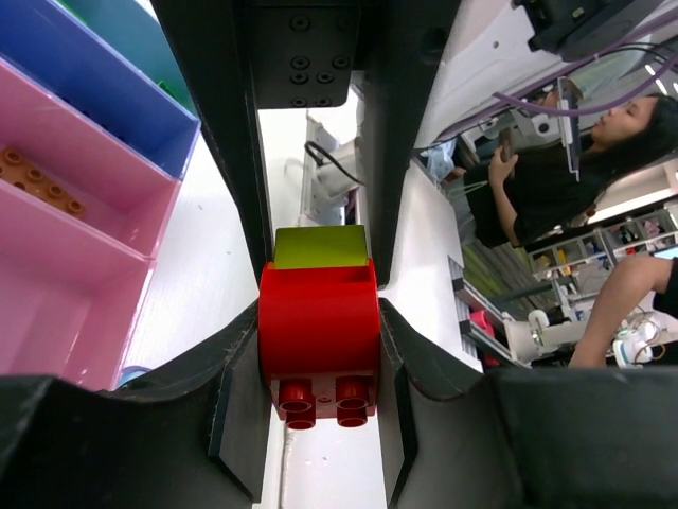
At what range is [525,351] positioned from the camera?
43.22 inches

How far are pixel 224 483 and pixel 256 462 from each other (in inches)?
1.22

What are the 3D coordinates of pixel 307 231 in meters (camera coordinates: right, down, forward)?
(-0.013, -0.008, 0.148)

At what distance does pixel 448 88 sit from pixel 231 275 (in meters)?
0.313

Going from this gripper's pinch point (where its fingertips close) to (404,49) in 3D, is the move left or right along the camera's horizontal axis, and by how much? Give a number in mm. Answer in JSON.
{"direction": "right", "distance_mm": 23}

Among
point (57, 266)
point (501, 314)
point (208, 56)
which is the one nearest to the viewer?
point (208, 56)

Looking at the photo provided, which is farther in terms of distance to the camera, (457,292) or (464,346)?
(457,292)

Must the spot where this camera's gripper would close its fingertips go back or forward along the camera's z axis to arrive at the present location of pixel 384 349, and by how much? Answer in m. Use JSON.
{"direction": "back", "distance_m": 0.047}

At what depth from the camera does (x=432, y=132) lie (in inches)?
20.54

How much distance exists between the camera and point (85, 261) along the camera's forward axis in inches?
10.98

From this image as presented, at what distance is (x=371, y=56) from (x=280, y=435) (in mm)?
377

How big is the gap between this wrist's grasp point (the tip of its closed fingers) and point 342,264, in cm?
2.0

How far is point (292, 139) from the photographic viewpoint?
62.1 cm

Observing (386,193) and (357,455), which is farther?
(357,455)

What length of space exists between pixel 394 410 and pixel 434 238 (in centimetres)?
92.6

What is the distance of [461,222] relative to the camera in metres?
1.248

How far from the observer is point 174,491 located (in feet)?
0.213

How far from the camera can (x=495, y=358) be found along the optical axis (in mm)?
1020

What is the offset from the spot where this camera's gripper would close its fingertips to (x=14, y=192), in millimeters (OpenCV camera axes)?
(-176, -53, 79)

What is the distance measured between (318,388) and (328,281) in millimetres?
31

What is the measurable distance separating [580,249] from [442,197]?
4.941 meters

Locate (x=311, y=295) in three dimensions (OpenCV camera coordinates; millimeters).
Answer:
(-9, 11, 118)

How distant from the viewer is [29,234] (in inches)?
10.07

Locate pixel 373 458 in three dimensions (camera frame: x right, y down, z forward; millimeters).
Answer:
(37, 251, 510)

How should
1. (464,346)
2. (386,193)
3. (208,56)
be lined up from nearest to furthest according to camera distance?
(208,56) < (386,193) < (464,346)

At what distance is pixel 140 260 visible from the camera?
27.6cm

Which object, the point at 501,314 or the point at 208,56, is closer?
the point at 208,56
